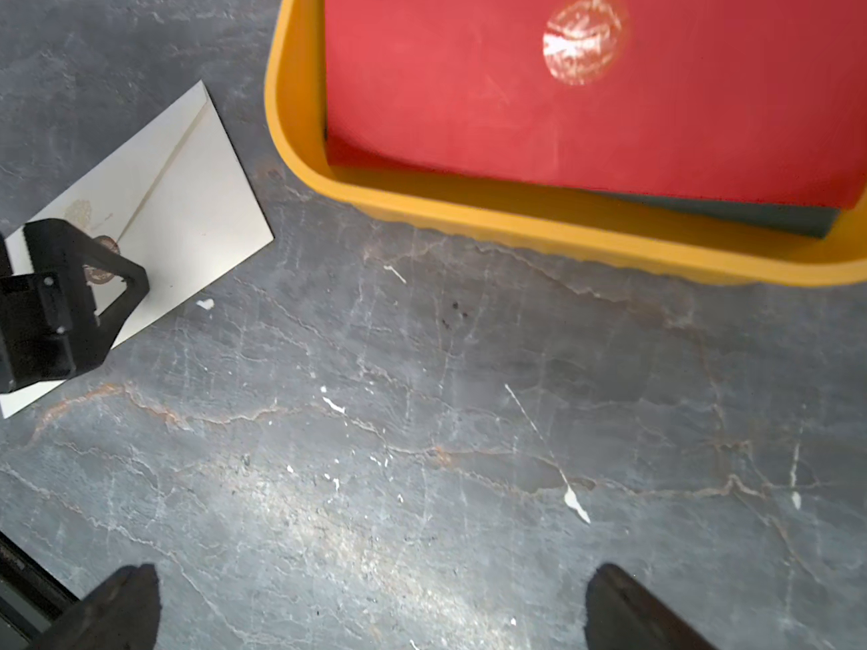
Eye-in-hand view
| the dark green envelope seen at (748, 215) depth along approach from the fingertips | 123 mm |
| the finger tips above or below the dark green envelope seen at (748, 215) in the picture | Below |
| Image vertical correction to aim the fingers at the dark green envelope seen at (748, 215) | Up |
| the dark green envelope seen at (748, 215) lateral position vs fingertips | Right by 154 mm |
